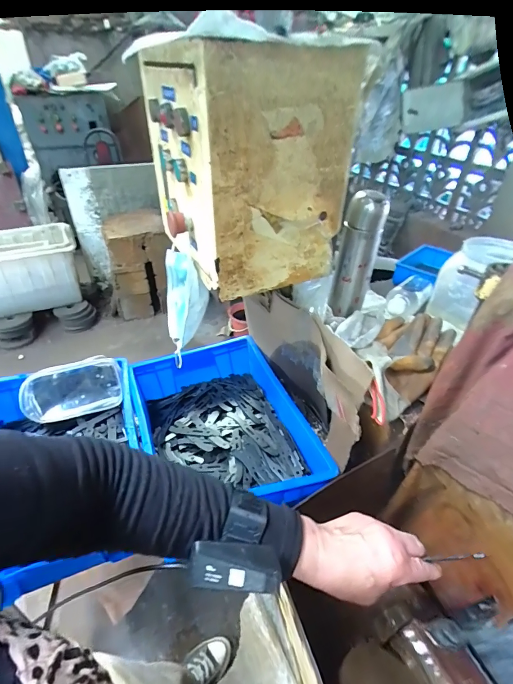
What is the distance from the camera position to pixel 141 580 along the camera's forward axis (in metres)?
0.97

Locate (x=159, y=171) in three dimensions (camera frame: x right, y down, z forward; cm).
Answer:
(-16.9, -29.9, 62.1)

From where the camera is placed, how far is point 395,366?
53.7cm

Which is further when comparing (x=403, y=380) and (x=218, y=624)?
(x=218, y=624)

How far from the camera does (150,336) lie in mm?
2101

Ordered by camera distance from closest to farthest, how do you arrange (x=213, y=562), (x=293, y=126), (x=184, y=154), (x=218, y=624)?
1. (x=213, y=562)
2. (x=293, y=126)
3. (x=184, y=154)
4. (x=218, y=624)

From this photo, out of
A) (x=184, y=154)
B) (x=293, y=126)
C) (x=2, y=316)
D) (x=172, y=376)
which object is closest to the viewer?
(x=293, y=126)

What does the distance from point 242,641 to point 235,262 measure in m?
0.52

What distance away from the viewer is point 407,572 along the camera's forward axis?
334 millimetres

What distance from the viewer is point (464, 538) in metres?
0.43

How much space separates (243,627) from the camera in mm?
475

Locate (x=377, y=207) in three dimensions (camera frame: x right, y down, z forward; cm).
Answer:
(19.5, -21.7, 57.1)

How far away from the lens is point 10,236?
2.04 meters

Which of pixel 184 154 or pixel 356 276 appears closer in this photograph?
pixel 184 154

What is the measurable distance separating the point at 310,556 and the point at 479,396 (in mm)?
257

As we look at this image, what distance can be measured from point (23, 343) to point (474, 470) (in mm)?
2292

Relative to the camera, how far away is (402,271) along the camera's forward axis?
0.89m

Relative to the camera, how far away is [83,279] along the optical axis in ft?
7.94

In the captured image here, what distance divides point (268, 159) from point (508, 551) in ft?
1.70

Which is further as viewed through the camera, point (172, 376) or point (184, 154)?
point (172, 376)

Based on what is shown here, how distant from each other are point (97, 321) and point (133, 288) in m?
0.33

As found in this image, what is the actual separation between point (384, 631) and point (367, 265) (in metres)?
0.54

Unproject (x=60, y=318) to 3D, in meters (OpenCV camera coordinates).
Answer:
(-1.157, -0.139, 2.089)
